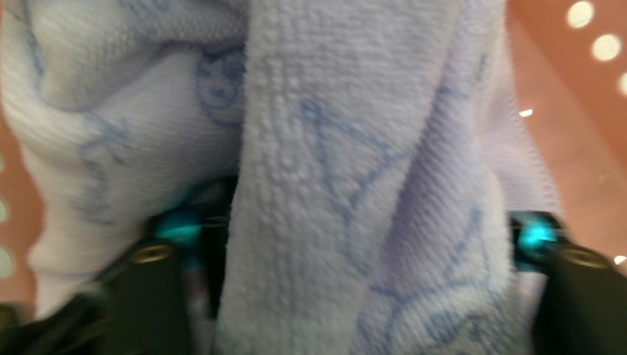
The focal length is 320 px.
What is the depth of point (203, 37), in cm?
6.8
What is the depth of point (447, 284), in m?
0.064
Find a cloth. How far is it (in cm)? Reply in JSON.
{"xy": [377, 286], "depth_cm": 6.7}
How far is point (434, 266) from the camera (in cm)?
6.5
